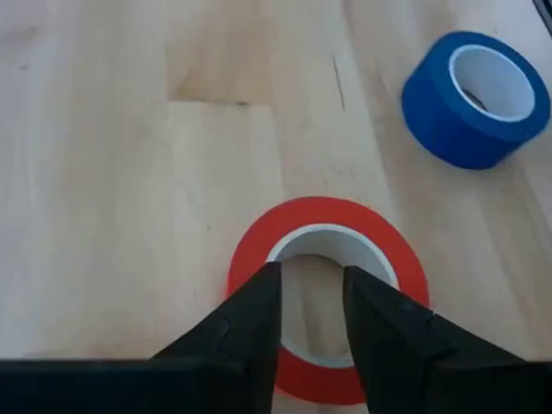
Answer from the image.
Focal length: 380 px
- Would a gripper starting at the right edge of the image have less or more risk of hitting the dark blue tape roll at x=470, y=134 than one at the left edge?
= more
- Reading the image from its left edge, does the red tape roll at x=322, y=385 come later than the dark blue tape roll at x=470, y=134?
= no
